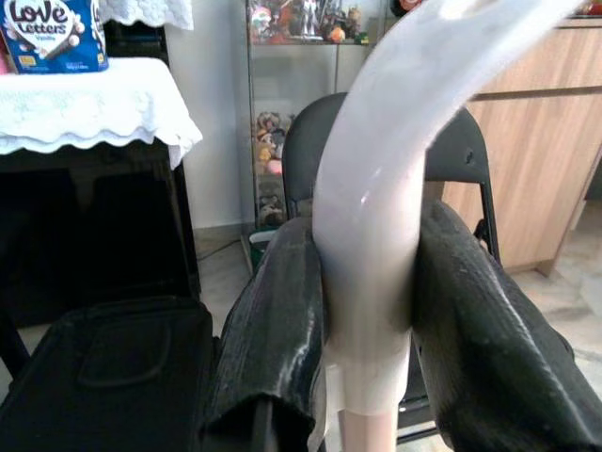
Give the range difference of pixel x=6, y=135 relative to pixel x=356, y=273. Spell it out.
fifty-six centimetres
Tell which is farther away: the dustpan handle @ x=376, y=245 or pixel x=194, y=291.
pixel x=194, y=291
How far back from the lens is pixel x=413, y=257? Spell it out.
seven centimetres
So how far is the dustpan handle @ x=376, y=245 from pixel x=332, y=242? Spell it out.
one centimetre
